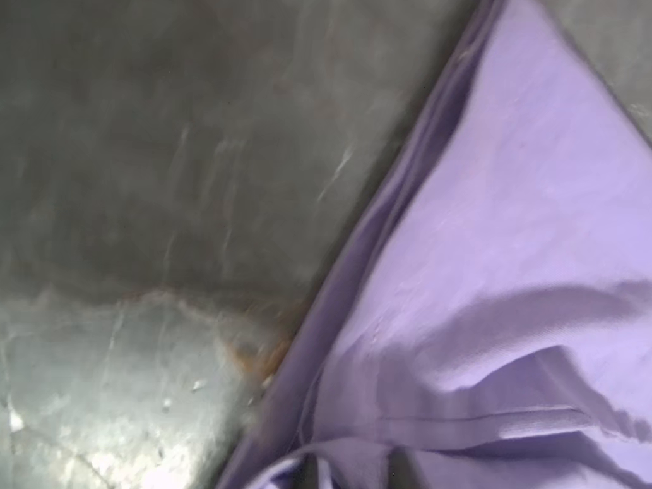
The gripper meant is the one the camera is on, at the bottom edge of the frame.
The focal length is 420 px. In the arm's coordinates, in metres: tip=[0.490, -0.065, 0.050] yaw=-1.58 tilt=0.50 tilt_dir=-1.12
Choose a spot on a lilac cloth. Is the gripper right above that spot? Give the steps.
Lilac cloth: pixel (541, 330)
Spot straight below the gripper: (305, 410)
Error right in the picture: about 0.078 m
Error up in the picture: about 0.012 m
Picture right, in the arm's axes = (cos(yaw), sin(yaw)) = (cos(-1.58), sin(-1.58)) = (-0.009, -1.000)
Picture up, in the arm's axes = (-sin(yaw), cos(yaw)) = (1.000, -0.009)
Move = error right * picture right + error up * picture up = 0.078 * (-0.009, -1.000) + 0.012 * (1.000, -0.009) = (0.011, -0.078) m
Goal = tip + move = (0.490, -0.065) + (0.011, -0.078) = (0.501, -0.143) m
Length of the move = sqrt(0.011^2 + (-0.078)^2) = 0.079 m
Lined up (within 0.02 m)? 0.079 >= 0.02, so no
